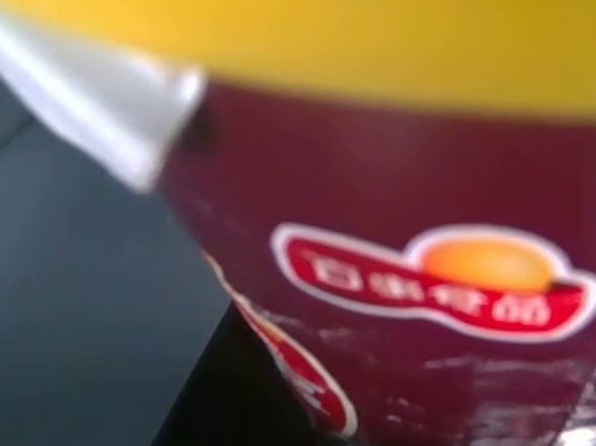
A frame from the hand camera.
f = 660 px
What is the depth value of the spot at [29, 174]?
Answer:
Maybe 29.5 centimeters.
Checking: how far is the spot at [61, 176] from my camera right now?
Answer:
The depth is 29.5 centimeters.
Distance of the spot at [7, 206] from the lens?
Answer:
Its depth is about 29.0 centimeters.
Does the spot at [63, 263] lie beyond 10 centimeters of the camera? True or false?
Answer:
True.
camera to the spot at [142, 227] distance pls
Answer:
Somewhere near 27.9 centimeters.
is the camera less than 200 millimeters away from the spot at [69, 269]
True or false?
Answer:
False.
